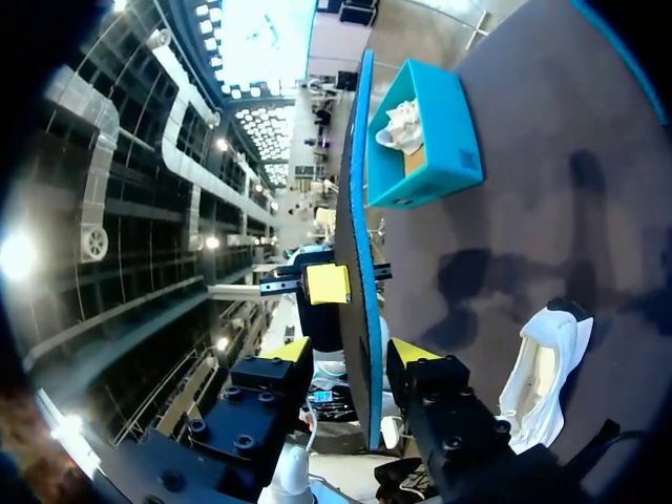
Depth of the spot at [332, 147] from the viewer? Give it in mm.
6409mm
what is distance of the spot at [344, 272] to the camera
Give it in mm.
126mm
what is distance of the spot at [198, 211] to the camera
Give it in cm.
497.7cm
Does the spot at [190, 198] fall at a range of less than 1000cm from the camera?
Yes
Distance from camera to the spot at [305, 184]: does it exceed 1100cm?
No
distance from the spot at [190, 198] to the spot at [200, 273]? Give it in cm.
223.5cm
